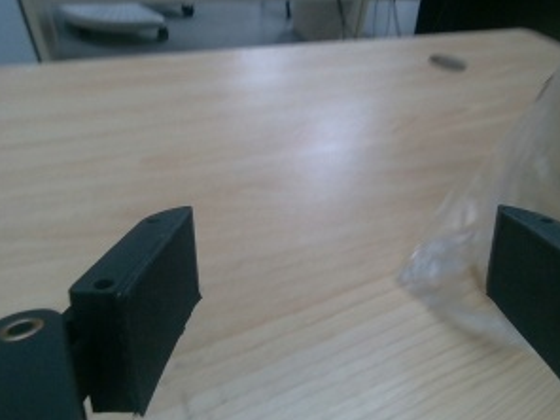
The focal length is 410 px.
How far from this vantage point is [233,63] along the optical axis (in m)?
0.446

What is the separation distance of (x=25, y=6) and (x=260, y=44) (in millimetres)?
986

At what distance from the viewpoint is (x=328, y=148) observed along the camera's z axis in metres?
0.344

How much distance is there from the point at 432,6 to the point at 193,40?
3.417 ft

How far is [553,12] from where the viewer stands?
1268 mm

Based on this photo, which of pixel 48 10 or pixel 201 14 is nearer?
pixel 48 10

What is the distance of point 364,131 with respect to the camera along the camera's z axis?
0.369 meters

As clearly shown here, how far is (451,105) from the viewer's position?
422mm

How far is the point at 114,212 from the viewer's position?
0.270 m

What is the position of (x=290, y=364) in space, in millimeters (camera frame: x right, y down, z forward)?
(6, 78, 207)

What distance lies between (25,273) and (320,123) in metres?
0.253

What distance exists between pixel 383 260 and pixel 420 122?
0.626 feet

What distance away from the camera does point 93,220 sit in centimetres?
26.3

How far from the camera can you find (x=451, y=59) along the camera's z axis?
0.515 m

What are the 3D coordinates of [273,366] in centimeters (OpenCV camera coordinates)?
(-0.3, 7.8, 20.5)

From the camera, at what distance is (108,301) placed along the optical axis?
0.066 metres

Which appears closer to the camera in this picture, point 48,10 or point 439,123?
point 439,123

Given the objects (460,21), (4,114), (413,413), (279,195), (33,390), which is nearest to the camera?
(33,390)

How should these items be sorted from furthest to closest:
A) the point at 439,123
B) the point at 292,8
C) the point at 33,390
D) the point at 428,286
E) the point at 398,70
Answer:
the point at 292,8
the point at 398,70
the point at 439,123
the point at 428,286
the point at 33,390

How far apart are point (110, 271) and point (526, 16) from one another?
66.93 inches

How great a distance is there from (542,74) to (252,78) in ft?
1.244

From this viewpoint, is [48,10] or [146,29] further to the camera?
[146,29]

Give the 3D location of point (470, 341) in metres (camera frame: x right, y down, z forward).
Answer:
(0.105, 0.073, 0.221)
